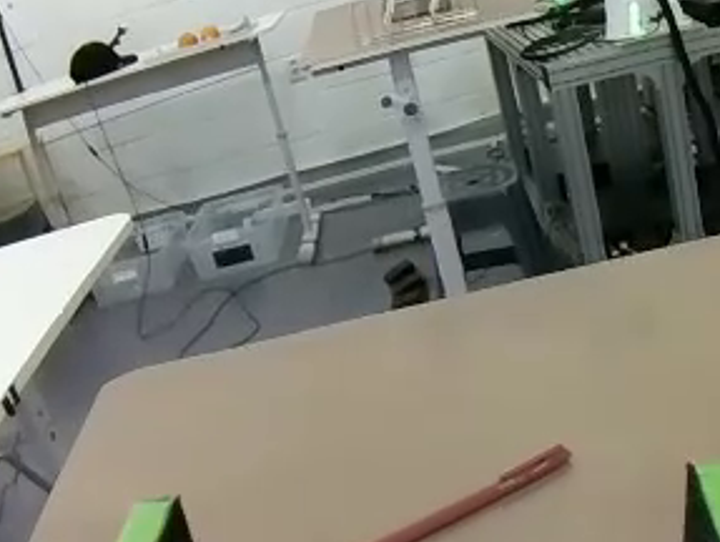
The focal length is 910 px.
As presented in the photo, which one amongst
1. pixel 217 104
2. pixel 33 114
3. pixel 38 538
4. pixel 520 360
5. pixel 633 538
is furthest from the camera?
pixel 217 104

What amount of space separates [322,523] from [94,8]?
3800mm

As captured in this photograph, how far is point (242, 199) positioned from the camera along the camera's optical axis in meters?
3.927

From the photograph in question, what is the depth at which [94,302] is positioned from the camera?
3.697m

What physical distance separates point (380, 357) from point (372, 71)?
3.454 metres

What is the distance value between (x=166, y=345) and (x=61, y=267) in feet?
6.796

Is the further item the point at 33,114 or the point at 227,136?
the point at 227,136

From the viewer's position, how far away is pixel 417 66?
3984 mm

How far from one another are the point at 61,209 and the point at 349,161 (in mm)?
1303

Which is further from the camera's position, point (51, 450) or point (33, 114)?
point (33, 114)

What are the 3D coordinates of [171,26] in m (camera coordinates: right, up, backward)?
(-0.848, 1.081, -3.906)

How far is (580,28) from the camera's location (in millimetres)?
2345

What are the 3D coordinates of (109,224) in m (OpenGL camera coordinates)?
(-0.339, 0.061, -1.200)

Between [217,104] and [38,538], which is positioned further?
[217,104]

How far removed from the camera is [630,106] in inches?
104.15

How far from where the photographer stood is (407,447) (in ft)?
1.815

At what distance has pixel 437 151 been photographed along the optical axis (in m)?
4.038

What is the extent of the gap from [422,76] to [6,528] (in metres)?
2.605

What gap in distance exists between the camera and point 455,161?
3920mm

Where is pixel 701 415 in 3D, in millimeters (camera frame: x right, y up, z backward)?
(198, -85, -502)

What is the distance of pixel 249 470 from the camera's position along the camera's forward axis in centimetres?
57.7

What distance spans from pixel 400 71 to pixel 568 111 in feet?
1.378

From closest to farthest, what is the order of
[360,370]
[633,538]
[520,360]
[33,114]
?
[633,538], [520,360], [360,370], [33,114]
